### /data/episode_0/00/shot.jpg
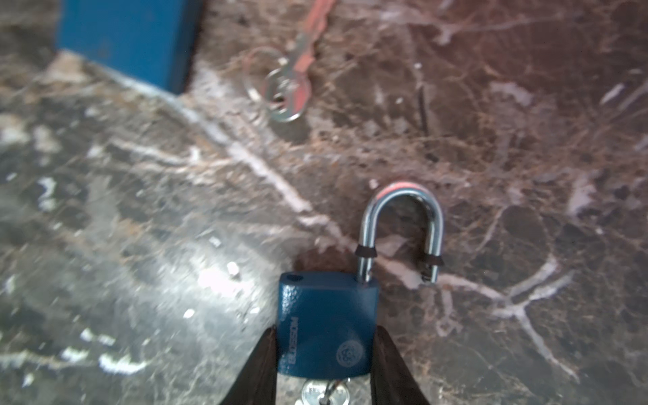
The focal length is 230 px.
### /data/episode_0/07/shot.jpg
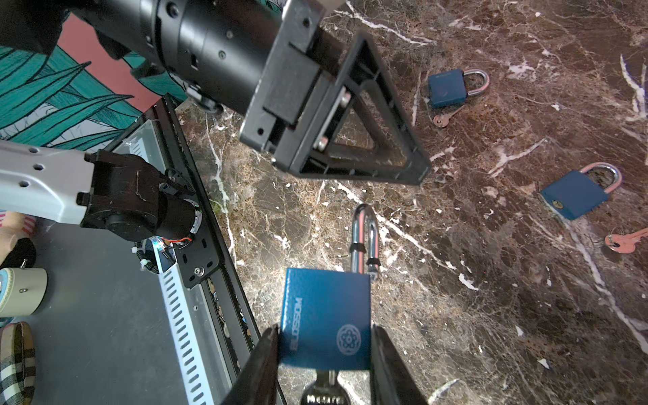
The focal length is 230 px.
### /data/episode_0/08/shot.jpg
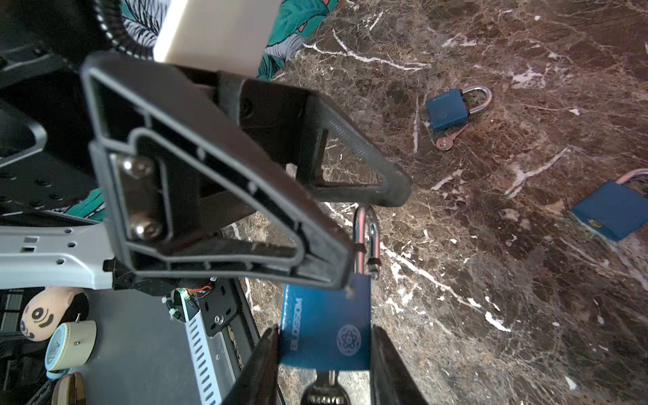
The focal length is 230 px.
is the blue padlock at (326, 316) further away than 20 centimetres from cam No.
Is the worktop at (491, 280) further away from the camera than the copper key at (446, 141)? No.
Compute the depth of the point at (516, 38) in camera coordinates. About 28.9 centimetres.
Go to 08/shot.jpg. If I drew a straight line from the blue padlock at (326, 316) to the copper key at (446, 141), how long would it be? About 28.1 centimetres.
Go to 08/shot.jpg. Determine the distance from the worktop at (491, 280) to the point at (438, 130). About 17.9 centimetres.
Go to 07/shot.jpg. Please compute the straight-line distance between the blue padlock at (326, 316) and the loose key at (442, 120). About 30.6 centimetres.
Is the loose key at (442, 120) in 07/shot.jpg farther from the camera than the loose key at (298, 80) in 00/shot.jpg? Yes.
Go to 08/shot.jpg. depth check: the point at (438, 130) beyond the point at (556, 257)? Yes.
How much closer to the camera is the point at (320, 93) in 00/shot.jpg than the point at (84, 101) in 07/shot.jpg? 36.9 centimetres.
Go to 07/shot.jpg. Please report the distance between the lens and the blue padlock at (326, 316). About 8.9 centimetres.
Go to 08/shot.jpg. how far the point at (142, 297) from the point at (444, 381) About 55.5 centimetres.
